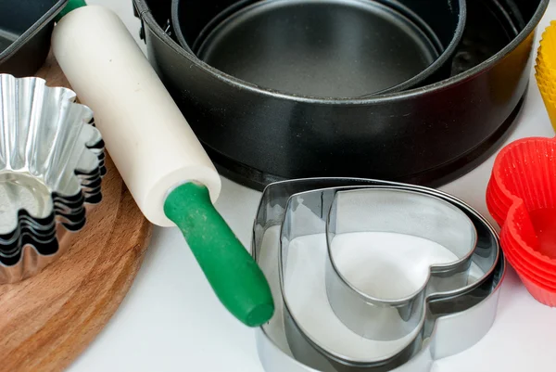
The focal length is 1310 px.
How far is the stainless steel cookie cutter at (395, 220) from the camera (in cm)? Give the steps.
Edge pixels: (391, 187), (391, 340)
Real span across the line of sight ≈ 8.6 cm
Apparent span = 340 − 187 = 153 px
Distance = focal length × real span / apparent span = 1310 × 8.6 / 153 = 73.6 cm
